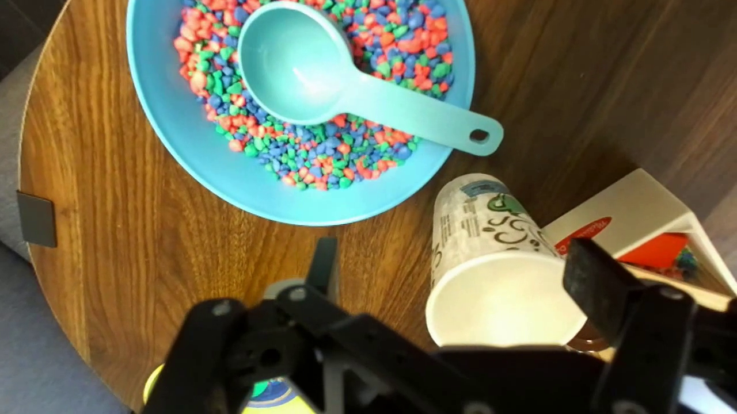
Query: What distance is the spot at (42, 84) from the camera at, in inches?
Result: 11.3 in
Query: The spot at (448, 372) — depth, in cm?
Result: 7.7 cm
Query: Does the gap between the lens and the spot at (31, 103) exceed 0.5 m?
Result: no
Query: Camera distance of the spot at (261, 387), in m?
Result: 0.421 m
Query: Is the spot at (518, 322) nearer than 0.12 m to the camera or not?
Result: no
